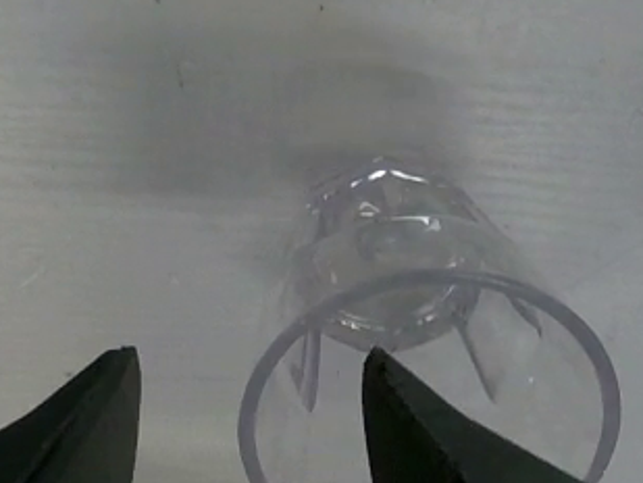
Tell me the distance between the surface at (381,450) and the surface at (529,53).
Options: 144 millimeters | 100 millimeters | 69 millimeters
100 millimeters
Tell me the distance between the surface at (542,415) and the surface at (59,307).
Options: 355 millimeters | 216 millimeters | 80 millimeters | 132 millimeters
132 millimeters
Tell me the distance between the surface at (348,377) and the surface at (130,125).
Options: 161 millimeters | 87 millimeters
87 millimeters
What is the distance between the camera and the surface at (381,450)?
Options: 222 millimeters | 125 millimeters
125 millimeters
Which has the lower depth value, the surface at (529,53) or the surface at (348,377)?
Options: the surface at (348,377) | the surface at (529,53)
the surface at (529,53)
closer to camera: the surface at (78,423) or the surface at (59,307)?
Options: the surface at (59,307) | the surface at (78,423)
the surface at (78,423)
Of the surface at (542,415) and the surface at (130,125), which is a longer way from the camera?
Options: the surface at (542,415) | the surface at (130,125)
the surface at (542,415)
